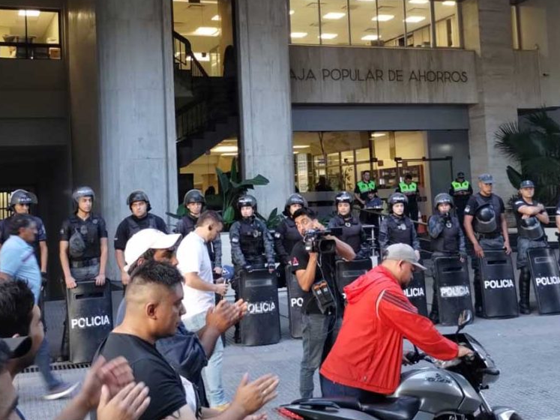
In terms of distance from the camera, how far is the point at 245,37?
15868mm

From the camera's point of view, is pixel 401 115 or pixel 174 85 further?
pixel 401 115

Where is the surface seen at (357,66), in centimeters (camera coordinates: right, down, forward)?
(222, -414, 1998)

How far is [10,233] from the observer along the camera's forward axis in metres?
6.69

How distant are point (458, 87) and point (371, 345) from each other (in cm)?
1823

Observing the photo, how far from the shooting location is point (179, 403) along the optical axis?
2576 mm

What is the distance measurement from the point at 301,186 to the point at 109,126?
7.19m

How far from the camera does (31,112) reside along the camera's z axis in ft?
61.9

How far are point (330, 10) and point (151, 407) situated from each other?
1891 centimetres

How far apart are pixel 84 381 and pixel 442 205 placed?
892cm

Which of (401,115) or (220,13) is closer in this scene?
(220,13)

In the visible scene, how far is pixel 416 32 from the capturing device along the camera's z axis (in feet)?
69.9

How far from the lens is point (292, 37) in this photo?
19594 millimetres

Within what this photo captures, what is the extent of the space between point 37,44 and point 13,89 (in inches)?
65.1

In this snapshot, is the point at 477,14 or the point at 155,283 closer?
the point at 155,283

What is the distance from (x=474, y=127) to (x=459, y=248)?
39.2ft

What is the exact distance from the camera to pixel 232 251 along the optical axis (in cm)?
966

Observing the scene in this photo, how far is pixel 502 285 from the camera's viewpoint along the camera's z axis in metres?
10.4

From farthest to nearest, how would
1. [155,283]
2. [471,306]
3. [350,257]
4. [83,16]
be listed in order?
[83,16] → [471,306] → [350,257] → [155,283]

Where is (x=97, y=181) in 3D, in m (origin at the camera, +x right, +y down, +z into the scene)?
(-4.13, -0.64, 15.69)

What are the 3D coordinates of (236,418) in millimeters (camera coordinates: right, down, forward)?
(-152, 727, 2413)

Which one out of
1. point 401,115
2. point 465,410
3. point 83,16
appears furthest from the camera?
point 401,115

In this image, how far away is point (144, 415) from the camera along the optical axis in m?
2.50
